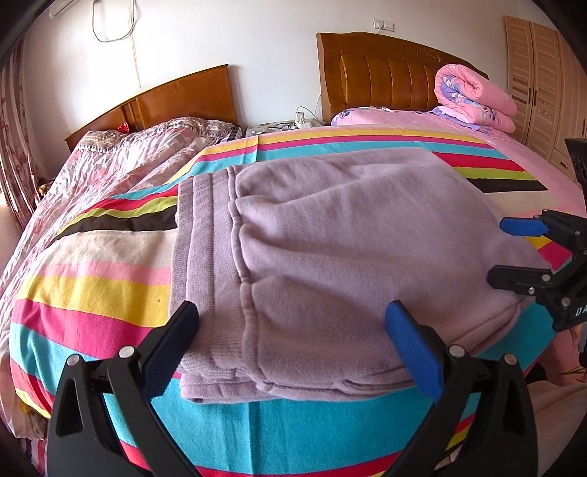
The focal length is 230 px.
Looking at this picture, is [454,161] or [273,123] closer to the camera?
[454,161]

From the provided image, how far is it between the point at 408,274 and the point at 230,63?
5.393 ft

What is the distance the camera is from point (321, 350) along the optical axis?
0.093 m

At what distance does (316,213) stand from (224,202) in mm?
76

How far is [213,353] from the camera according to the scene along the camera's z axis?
0.308 feet

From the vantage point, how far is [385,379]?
0.087m

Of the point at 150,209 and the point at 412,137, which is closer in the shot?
the point at 150,209

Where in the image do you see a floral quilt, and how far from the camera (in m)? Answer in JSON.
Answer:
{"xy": [110, 165], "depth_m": 0.999}

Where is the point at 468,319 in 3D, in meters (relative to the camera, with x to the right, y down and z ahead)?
(0.102, 0.046, 0.096)

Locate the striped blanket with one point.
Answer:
(92, 294)

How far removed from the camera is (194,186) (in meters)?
0.199

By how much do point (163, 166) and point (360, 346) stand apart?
101.8 cm

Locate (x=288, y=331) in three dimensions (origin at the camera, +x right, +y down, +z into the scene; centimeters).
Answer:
(-0.2, 4.2, 9.9)

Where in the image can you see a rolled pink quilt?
[473, 99]

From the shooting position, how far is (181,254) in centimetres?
14.8

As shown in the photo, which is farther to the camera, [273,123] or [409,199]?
[273,123]

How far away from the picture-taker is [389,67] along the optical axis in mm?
1129

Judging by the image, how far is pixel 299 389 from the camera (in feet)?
0.299

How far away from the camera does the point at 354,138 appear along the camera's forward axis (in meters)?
0.431

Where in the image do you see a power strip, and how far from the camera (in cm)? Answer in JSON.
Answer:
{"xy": [301, 121], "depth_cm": 126.6}

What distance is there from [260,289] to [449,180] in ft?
0.745
